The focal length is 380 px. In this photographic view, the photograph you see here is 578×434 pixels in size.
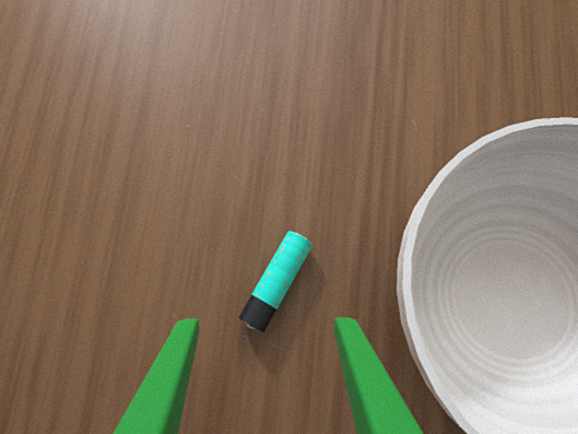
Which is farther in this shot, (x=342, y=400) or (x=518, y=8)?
(x=518, y=8)

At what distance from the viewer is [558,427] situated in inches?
6.52

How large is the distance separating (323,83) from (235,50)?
5.7 cm

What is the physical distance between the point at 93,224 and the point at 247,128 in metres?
0.10

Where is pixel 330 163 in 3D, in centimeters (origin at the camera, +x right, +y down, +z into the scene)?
(2.3, -3.0, 21.4)

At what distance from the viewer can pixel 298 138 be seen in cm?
21.7

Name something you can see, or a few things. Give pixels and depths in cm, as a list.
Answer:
- bowl [522,298]: 19.5 cm
- battery [275,281]: 18.1 cm

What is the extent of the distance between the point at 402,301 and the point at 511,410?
8.2cm

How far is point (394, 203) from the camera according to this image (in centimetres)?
20.9

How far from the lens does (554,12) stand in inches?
9.68

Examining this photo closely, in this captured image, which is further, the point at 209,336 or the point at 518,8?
the point at 518,8

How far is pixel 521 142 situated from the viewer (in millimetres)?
173

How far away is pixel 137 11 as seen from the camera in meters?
0.23

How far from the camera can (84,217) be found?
200mm

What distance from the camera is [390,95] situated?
226 millimetres

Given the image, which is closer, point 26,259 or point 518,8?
point 26,259

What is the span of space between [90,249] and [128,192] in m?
0.04

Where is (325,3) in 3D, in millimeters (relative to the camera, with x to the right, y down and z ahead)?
(22, -132, 241)
